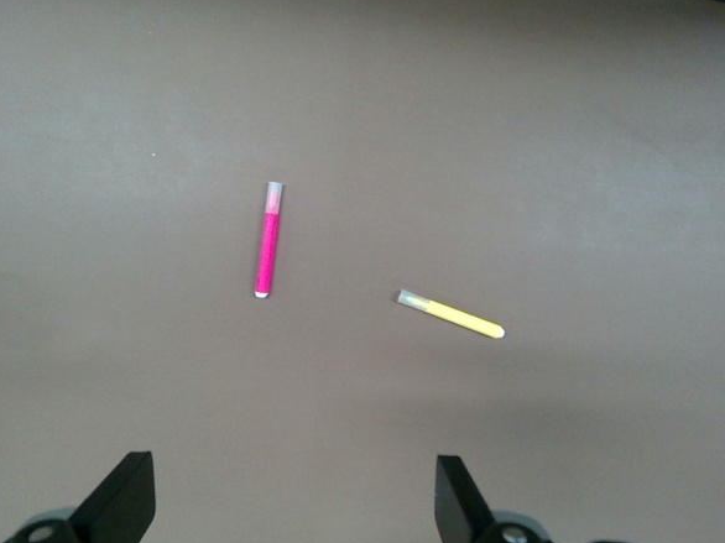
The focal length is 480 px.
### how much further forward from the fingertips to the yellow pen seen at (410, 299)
About 40.4 centimeters.

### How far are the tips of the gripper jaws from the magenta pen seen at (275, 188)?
About 42.4 centimeters.

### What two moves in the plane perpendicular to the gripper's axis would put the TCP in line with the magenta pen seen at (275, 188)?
5.0 centimeters left, 13.3 centimeters up.

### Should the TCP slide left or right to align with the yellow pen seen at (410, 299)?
Right.

